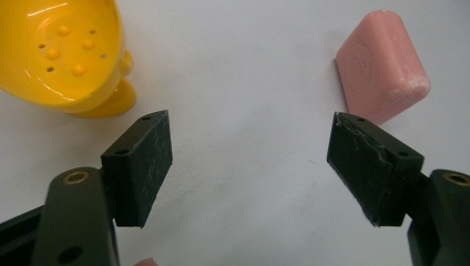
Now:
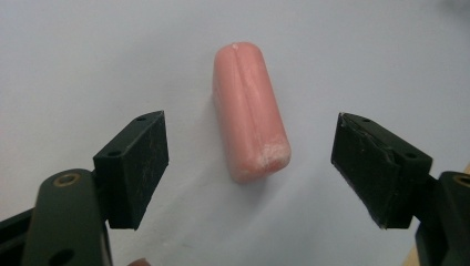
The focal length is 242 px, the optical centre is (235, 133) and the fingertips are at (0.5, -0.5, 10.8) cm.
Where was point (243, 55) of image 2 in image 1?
[390, 18]
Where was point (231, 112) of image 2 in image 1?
[381, 51]
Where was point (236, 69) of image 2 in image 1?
[385, 25]
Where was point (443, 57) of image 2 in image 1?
out of view
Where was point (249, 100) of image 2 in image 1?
[398, 45]
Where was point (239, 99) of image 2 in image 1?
[389, 43]
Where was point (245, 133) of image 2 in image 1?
[396, 63]
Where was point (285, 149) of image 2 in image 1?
[428, 81]
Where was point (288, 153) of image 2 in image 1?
[429, 85]
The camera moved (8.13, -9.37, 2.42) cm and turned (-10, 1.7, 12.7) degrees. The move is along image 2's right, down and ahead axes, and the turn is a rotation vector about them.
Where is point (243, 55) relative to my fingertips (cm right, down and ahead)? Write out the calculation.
In image 1: (390, 18)
Lens distortion: small
With the camera's turn undone = (390, 18) rotated by (10, -1.7, -12.7) degrees = (361, -72)
Shift in y = -72 - 55 = -127 px
Pixels from centre = -72 - 133 = -205 px
Depth = (focal length · move down - pixels from centre · move ahead) / shift = (242 · (-9.37) - (-205) · 2.42) / (-127) = (-2267.54 - (-496.1)) / (-127) = -1771.44 / (-127) = 13.9 cm
Right of the camera = (x - centre x) · depth / focal length = (243 - 235) · 13.9 / 242 = 0.5 cm
Down from the camera = (y - centre y) · depth / focal length = (55 - 133) · 13.9 / 242 = -4.5 cm
Offset = (right, down, depth) - fingertips = (0.5, -4.5, 13.9) - (0.5, -0.5, 10.8) = (0.0, -4.0, 3.1) cm
Between the fingers? no
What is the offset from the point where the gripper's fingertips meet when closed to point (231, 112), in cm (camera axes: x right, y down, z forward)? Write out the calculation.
In image 1: (381, 51)
Lens distortion: small
With the camera's turn undone = (381, 51) rotated by (10, -1.7, -12.7) degrees = (356, -30)
Shift in y = -30 - 112 = -142 px
Pixels from centre = -30 - 133 = -163 px
Depth = (focal length · move down - pixels from centre · move ahead) / shift = (242 · (-9.37) - (-163) · 2.42) / (-142) = (-2267.54 - (-394.46)) / (-142) = -1873.08 / (-142) = 13.2 cm
Right of the camera = (x - centre x) · depth / focal length = (231 - 235) · 13.2 / 242 = -0.2 cm
Down from the camera = (y - centre y) · depth / focal length = (112 - 133) · 13.2 / 242 = -1.1 cm
Offset = (right, down, depth) - fingertips = (-0.2, -1.1, 13.2) - (0.5, -0.5, 10.8) = (-0.7, -0.6, 2.4) cm
Between the fingers? no
